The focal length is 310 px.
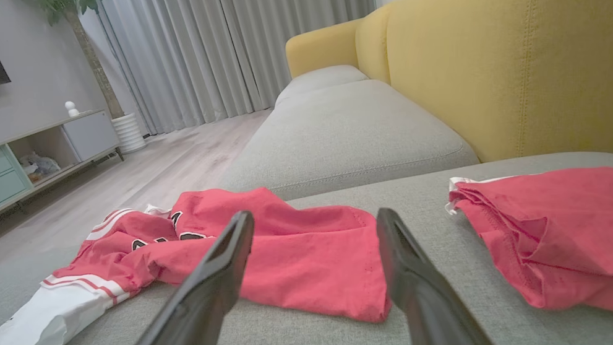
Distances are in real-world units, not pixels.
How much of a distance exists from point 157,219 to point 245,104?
3.499 m

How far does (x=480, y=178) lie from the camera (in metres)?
0.381

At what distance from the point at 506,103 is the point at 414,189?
0.281 m

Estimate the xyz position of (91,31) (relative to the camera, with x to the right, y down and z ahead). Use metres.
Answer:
(-2.288, -1.496, 3.314)

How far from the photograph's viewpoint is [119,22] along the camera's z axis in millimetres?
3454

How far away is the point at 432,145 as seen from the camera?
59.2 centimetres

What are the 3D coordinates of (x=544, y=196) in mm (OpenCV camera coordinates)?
(188, 19, 234)

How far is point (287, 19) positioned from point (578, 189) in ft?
11.703

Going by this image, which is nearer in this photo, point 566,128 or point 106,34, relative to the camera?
point 566,128

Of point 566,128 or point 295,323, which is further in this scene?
point 566,128

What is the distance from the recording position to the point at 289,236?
10.58 inches

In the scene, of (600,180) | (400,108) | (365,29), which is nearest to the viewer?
(600,180)

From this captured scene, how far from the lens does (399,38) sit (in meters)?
1.188

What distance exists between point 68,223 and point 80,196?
0.551 meters

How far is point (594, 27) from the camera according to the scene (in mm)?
424

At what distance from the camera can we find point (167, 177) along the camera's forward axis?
2046mm

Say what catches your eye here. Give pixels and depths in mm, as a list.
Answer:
- yellow backrest (534, 39): 455 mm

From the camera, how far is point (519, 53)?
474 mm
